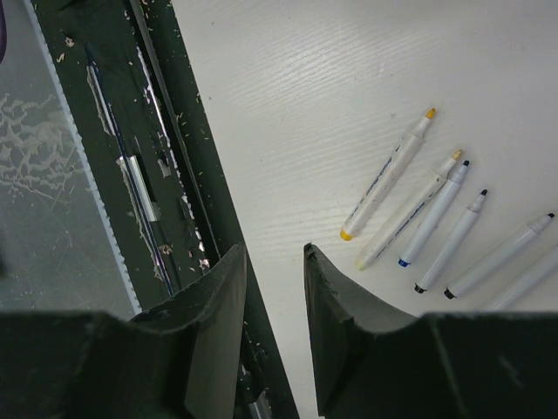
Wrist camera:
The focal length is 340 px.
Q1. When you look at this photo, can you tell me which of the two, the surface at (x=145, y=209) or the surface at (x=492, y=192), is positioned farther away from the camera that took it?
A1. the surface at (x=145, y=209)

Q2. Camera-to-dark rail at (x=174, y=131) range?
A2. 33.1 centimetres

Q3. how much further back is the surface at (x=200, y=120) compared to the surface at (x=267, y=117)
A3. 4.5 centimetres

